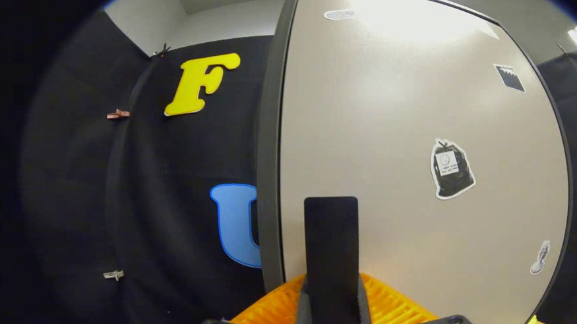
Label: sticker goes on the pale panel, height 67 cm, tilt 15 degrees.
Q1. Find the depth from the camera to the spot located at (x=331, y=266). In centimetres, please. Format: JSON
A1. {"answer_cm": 9.3}

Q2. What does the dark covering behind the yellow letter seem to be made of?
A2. It seems to be made of black fabric.

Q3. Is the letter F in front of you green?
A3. No, the letter F is yellow.

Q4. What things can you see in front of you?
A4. Yellow letter F, blue U-shaped letter, black cloth, clips, pale panel with stickers, black and orange parts at the bottom

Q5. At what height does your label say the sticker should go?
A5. The label says the sticker should go at a height of 67 cm.

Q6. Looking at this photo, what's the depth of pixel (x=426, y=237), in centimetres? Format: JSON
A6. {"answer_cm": 12.7}

